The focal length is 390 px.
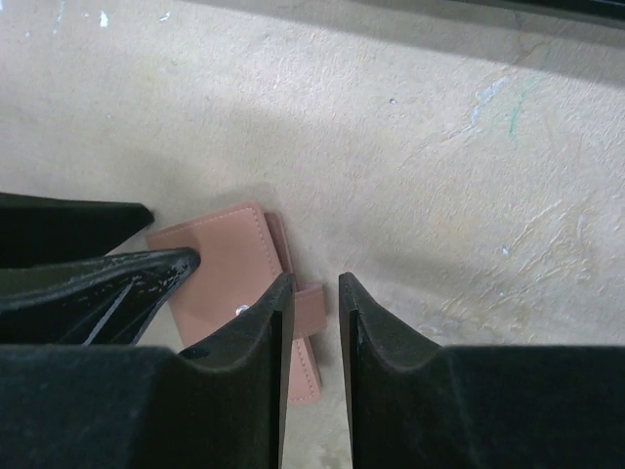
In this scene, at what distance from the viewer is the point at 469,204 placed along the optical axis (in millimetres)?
163

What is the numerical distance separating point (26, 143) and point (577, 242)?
299mm

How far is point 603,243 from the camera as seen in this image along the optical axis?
15.2cm

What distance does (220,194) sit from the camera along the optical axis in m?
0.199

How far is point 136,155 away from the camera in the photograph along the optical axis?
0.683 feet

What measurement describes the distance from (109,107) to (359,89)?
13.7cm

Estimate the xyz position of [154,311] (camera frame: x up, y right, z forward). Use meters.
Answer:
(-0.033, -0.076, 0.178)

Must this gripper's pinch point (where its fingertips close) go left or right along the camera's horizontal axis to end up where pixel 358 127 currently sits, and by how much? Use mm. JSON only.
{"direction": "right", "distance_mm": 19}

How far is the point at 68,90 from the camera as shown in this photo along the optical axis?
210 mm

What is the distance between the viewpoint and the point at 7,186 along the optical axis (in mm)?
244

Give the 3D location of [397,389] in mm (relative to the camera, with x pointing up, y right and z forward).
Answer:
(-18, 10, 47)

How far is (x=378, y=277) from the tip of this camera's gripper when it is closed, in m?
0.046

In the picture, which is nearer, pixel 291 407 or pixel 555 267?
pixel 555 267

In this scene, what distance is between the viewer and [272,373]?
82mm

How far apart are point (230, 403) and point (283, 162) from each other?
14.5 cm

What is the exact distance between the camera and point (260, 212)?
179 millimetres

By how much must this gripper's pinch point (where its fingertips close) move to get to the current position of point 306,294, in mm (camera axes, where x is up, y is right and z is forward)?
(-11, -5, 39)

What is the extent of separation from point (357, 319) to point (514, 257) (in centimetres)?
10.1

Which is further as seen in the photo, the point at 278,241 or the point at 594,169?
the point at 278,241

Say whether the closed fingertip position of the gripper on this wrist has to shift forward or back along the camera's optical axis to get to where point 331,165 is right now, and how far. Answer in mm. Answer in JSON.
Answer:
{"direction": "forward", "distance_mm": 27}

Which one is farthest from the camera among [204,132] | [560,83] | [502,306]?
[204,132]

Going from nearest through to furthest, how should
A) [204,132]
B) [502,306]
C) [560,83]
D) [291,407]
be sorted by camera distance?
[560,83]
[502,306]
[204,132]
[291,407]

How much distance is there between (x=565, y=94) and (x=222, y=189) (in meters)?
0.156

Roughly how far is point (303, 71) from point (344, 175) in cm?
4.9

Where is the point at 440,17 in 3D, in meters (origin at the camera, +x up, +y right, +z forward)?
(0.087, 0.048, 0.148)

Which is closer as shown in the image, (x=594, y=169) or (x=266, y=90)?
(x=594, y=169)

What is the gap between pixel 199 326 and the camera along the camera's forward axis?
0.676ft
